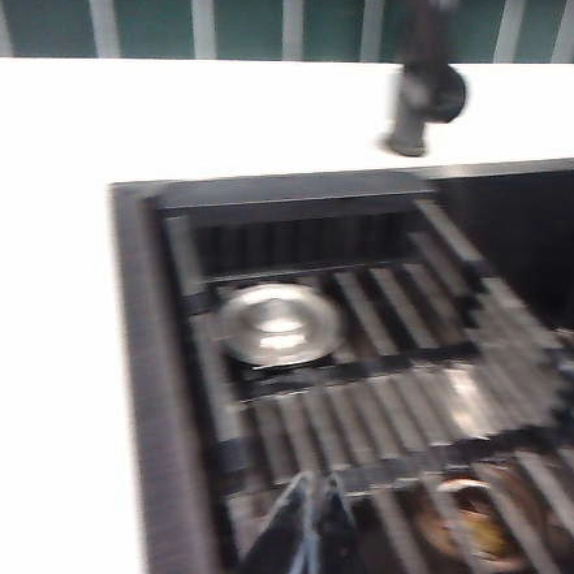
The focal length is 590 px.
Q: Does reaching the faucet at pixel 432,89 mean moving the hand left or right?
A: Right
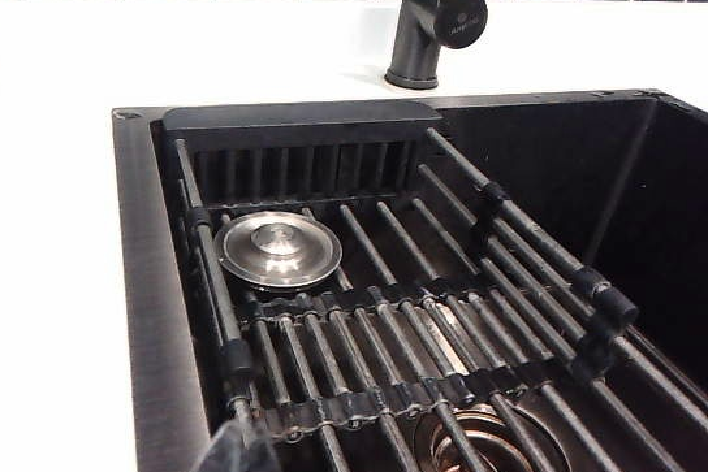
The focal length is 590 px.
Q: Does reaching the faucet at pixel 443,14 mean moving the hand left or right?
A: Right
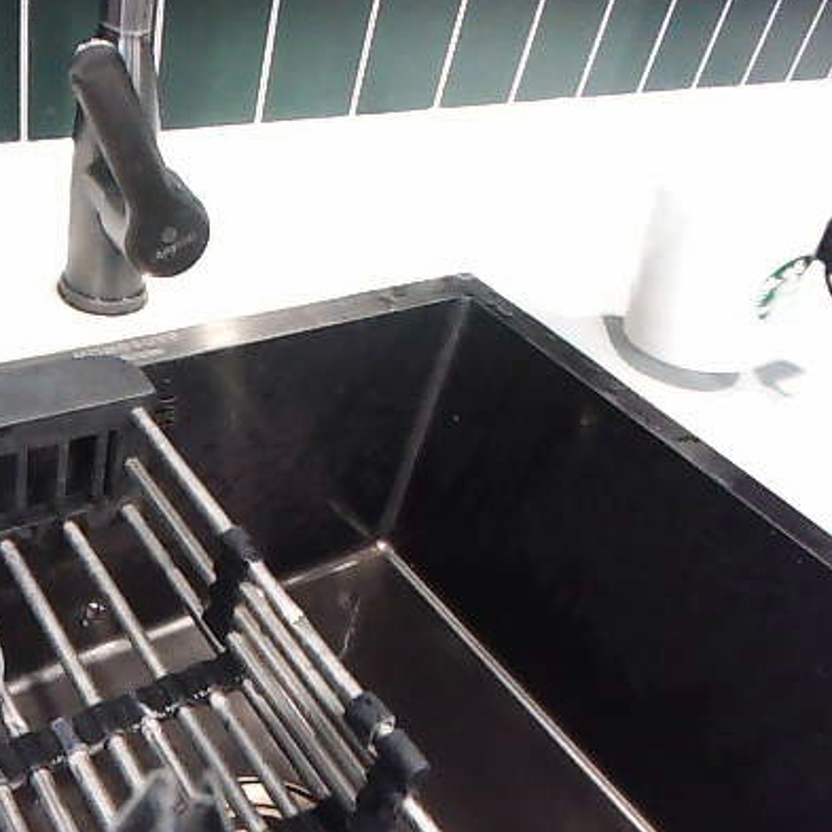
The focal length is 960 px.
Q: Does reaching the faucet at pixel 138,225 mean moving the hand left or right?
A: Left
